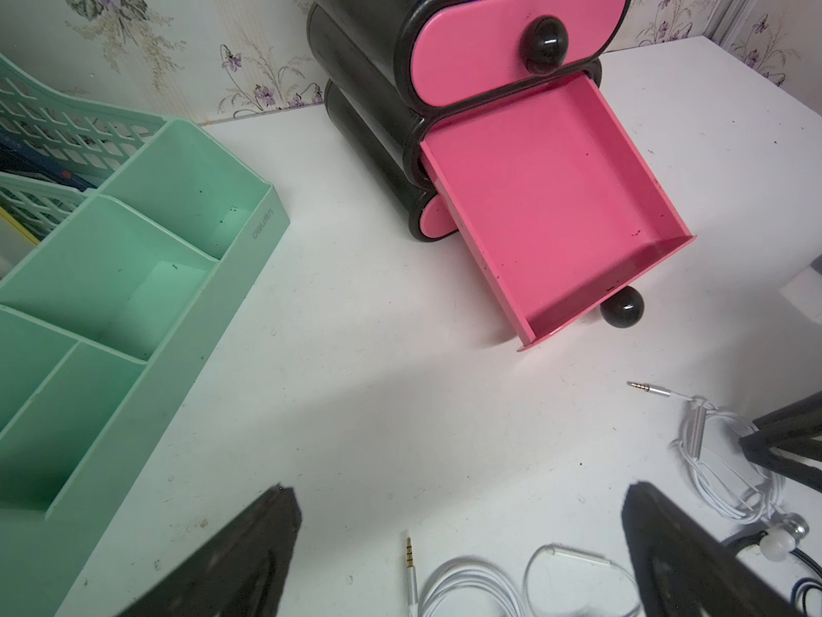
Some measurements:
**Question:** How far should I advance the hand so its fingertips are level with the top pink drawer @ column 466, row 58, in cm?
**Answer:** 18.5 cm

